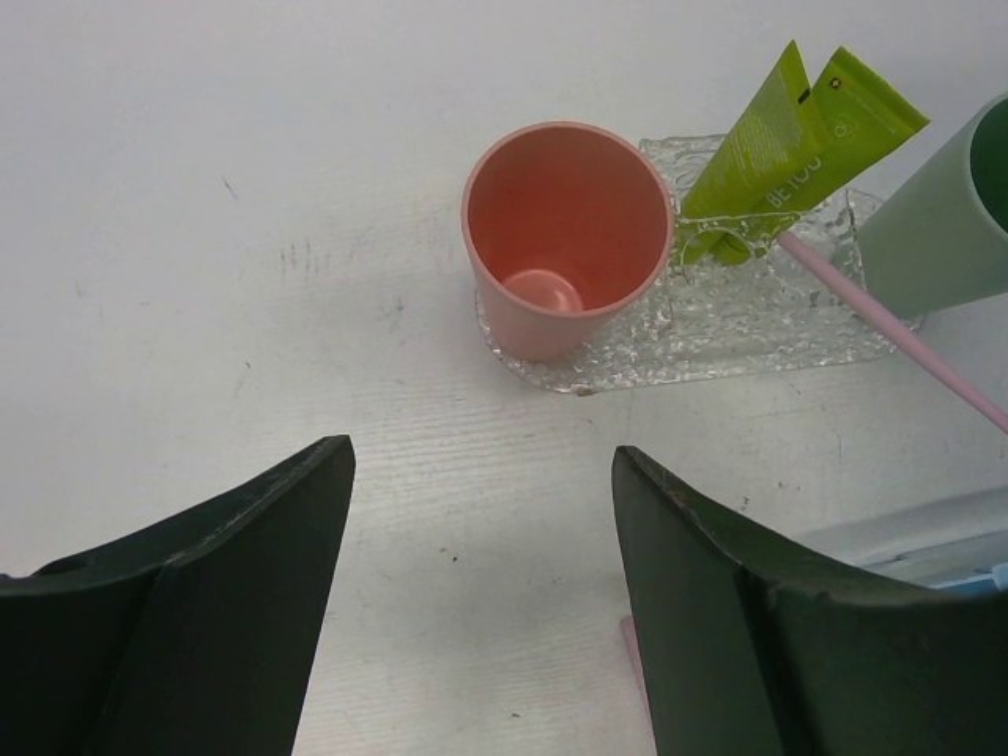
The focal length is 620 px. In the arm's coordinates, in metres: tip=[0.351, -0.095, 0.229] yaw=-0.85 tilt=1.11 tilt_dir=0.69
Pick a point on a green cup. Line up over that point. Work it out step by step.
Green cup: pixel (945, 219)
Spot straight below the gripper: (473, 498)
Gap right in the picture ≈ 0.213 m
Gap up in the picture ≈ 0.123 m
Picture right, in the arm's axes = (cos(yaw), sin(yaw)) = (cos(-0.85), sin(-0.85)) = (0.660, -0.751)
Picture up, in the arm's axes = (-sin(yaw), cos(yaw)) = (0.751, 0.660)
Move = gap right × picture right + gap up × picture up = 0.213 × (0.660, -0.751) + 0.123 × (0.751, 0.660) = (0.233, -0.079) m
Goal = tip + move = (0.351, -0.095) + (0.233, -0.079) = (0.584, -0.174) m
Length of the move = √(0.233² + (-0.079)²) = 0.246 m
Lined up before moving (within 0.02 m)? 0.246 ≥ 0.02, so no
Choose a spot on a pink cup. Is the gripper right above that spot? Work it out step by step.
Pink cup: pixel (564, 219)
Spot straight below the gripper: (473, 498)
Gap right in the picture ≈ 0.044 m
Gap up in the picture ≈ 0.142 m
Picture right, in the arm's axes = (cos(yaw), sin(yaw)) = (cos(-0.85), sin(-0.85)) = (0.660, -0.751)
Picture up, in the arm's axes = (-sin(yaw), cos(yaw)) = (0.751, 0.660)
Move = gap right × picture right + gap up × picture up = 0.044 × (0.660, -0.751) + 0.142 × (0.751, 0.660) = (0.136, 0.061) m
Goal = tip + move = (0.351, -0.095) + (0.136, 0.061) = (0.487, -0.034) m
Length of the move = √(0.136² + 0.061²) = 0.149 m
Lined up (within 0.02 m)? 0.149 ≥ 0.02, so no
